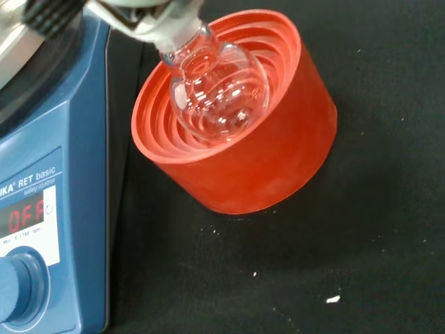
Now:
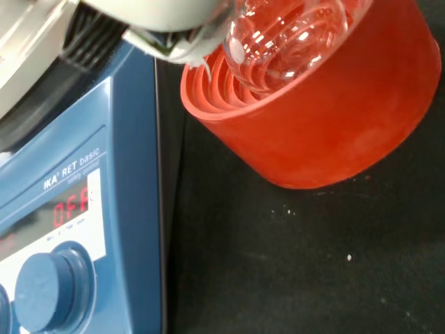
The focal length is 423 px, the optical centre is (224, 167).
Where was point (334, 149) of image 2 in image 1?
[251, 191]
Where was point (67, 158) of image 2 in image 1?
[24, 171]
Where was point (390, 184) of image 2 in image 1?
[289, 220]
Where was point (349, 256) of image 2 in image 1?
[255, 273]
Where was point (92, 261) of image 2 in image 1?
[47, 265]
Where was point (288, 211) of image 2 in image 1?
[214, 231]
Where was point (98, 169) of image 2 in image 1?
[54, 186]
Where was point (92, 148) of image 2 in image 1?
[49, 166]
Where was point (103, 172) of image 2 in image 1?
[59, 189]
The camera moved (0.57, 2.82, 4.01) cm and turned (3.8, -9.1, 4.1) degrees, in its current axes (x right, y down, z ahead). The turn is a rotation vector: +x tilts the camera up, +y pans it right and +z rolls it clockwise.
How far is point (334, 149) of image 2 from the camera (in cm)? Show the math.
In image 1: (251, 191)
Lens distortion: small
Without the rotation = (251, 191) rotated by (-3.8, 9.1, -4.1) degrees = (323, 216)
Shift in y = 216 − 149 = 67 px
Pixels from centre = 216 − 167 = 49 px
Depth = (focal length × move down − pixels from centre × move ahead) / shift = (423 × 2.82 − 49 × 4.01) / 67 = (1192.86 − 196.49) / 67 = 996.37 / 67 = 14.9 cm
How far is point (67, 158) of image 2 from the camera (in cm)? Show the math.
In image 1: (24, 171)
Lens distortion: small
Without the rotation = (24, 171) rotated by (-3.8, 9.1, -4.1) degrees = (102, 209)
Shift in y = 209 − 158 = 51 px
Pixels from centre = 209 − 167 = 42 px
Depth = (focal length × move down − pixels from centre × move ahead) / shift = (423 × 2.82 − 42 × 4.01) / 51 = (1192.86 − 168.42) / 51 = 1024.44 / 51 = 20.1 cm
